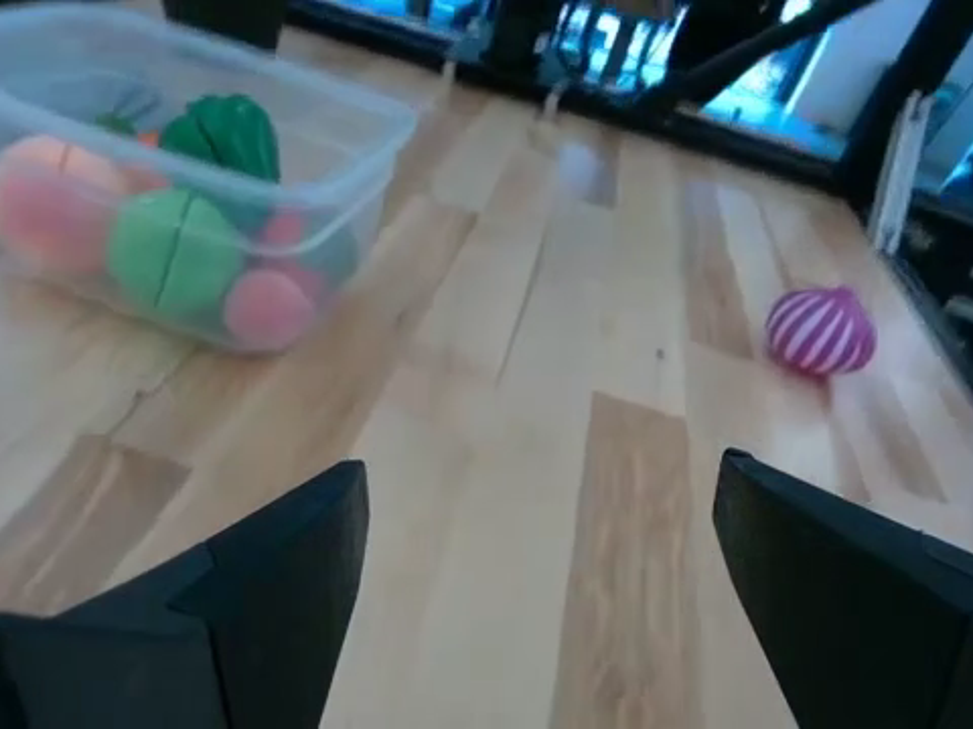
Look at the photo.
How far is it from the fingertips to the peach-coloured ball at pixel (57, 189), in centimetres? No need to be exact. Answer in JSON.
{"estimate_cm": 22}
